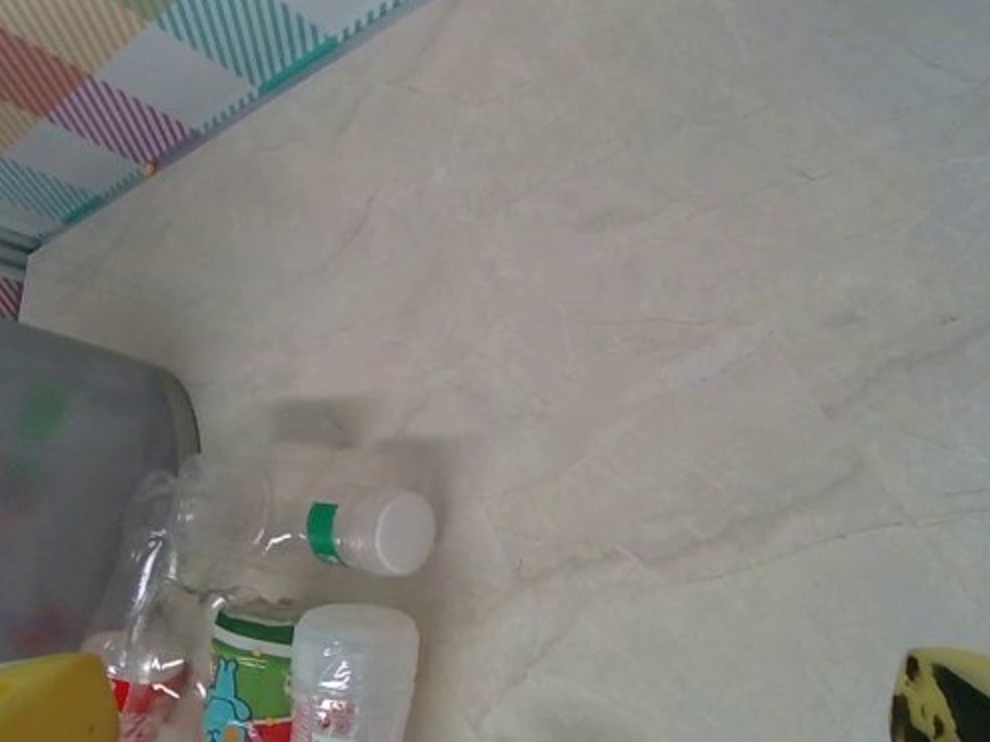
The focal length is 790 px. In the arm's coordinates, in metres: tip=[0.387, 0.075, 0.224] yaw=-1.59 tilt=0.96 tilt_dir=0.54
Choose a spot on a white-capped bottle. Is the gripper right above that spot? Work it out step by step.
White-capped bottle: at (287, 525)
Spot straight below the gripper: (892, 658)
Offset right in the image ≈ -0.254 m
Offset up in the image ≈ 0.063 m
Image right, in the arm's axes = (cos(yaw), sin(yaw)) = (cos(-1.59), sin(-1.59)) = (-0.019, -1.000)
Image up, in the arm's axes = (-sin(yaw), cos(yaw)) = (1.000, -0.019)
Move = offset right × image right + offset up × image up = -0.254 × (-0.019, -1.000) + 0.063 × (1.000, -0.019) = (0.068, 0.253) m
Target = tip + move = (0.387, 0.075) + (0.068, 0.253) = (0.455, 0.328) m
Length of the move = √(0.068² + 0.253²) = 0.262 m
Lined up (within 0.02 m)? 0.262 ≥ 0.02, so no
